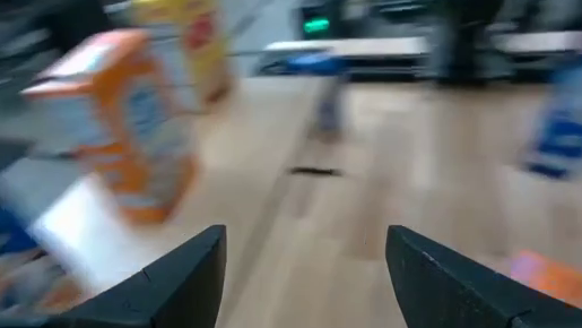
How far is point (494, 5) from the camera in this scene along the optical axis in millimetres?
538

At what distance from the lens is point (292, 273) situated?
398 millimetres

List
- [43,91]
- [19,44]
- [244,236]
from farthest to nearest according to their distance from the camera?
[19,44]
[244,236]
[43,91]

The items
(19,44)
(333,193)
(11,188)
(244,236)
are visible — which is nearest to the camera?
(244,236)

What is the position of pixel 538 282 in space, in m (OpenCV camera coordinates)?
(0.151, 0.072, 0.223)

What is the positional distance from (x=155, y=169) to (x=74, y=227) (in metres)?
0.10

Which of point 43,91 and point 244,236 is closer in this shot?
point 43,91

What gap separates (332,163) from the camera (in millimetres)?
526

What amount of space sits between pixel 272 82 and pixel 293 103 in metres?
0.06

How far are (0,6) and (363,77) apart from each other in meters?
3.40

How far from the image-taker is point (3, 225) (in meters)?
0.19

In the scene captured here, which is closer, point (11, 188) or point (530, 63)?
point (530, 63)

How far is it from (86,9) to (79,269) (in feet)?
11.03

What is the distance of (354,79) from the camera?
2.246ft

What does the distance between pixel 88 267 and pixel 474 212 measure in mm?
395

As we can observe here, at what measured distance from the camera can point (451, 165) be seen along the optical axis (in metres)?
0.49

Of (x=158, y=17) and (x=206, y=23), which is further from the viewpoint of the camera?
(x=206, y=23)

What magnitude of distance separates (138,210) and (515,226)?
0.38 meters

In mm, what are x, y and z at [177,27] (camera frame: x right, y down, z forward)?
(-103, -123, 333)

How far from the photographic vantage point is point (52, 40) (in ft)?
9.48

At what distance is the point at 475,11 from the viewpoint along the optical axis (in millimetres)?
549

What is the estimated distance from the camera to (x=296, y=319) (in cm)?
35.7

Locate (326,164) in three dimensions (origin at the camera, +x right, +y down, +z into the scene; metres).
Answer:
(0.049, 0.001, 0.526)
